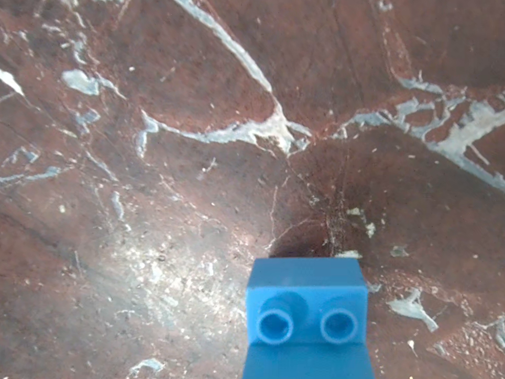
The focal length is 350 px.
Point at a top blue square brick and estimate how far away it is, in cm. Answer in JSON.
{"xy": [305, 294], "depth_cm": 9.0}
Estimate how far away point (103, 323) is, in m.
0.159
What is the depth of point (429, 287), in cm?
15.5
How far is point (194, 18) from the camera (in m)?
0.124
